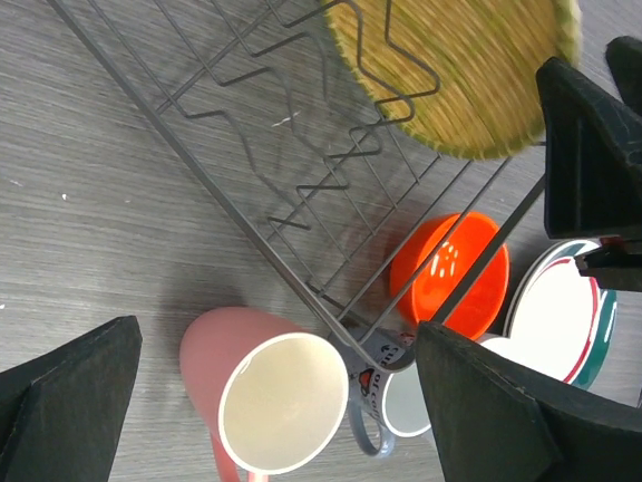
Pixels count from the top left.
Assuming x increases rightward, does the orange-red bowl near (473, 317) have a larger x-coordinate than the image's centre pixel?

yes

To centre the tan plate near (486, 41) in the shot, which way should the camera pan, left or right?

right

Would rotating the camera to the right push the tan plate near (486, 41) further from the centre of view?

no

